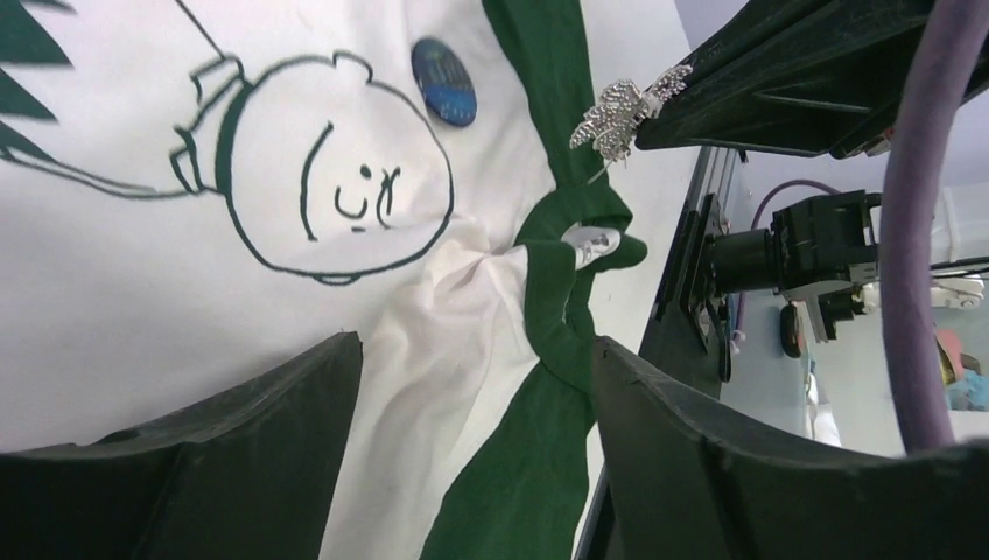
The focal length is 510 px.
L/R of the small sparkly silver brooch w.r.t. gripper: Right
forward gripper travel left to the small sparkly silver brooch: 6.7cm
